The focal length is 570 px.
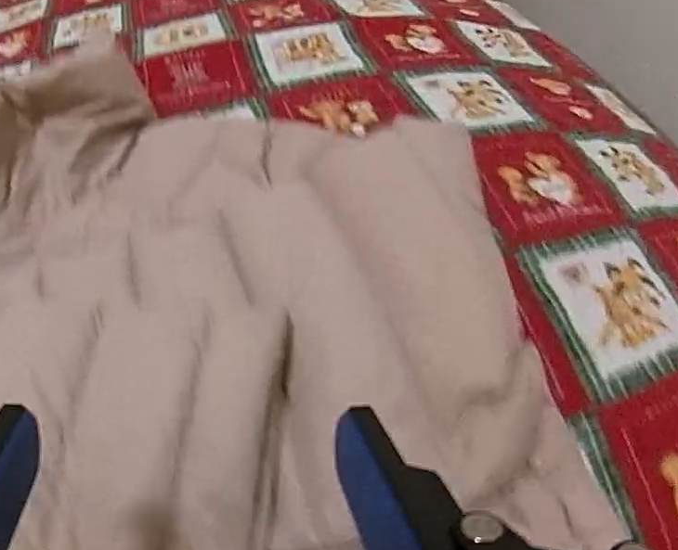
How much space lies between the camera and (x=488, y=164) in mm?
355

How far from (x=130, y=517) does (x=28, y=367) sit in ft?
0.313

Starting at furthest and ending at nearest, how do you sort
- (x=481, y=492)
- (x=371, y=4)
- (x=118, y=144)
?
(x=371, y=4) → (x=118, y=144) → (x=481, y=492)

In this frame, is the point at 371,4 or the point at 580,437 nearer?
the point at 580,437

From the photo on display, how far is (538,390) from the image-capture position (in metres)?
0.202

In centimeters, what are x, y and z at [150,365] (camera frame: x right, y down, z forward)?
(-7.8, 3.9, 22.8)

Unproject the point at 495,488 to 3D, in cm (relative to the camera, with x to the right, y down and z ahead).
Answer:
(5.9, 7.4, 18.8)

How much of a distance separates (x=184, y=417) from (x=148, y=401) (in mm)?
19

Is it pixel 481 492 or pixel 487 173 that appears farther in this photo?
pixel 487 173

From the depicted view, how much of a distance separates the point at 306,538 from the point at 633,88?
144.6 cm

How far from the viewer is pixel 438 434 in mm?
203

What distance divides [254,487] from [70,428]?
3.23 inches

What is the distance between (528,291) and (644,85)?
124.6 cm

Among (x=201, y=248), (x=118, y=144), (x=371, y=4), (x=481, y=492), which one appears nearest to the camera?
(x=481, y=492)

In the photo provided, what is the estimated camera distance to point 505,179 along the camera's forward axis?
347mm

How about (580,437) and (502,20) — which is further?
(502,20)

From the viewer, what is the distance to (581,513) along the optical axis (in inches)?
7.20

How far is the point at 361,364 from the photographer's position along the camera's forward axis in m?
0.226

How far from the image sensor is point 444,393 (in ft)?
0.704

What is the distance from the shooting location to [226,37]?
478 millimetres

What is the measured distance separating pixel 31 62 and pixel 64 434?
0.432 metres

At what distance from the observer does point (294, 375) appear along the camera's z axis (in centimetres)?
22.3

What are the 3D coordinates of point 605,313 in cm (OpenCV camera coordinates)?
(14.4, 2.0, 27.8)
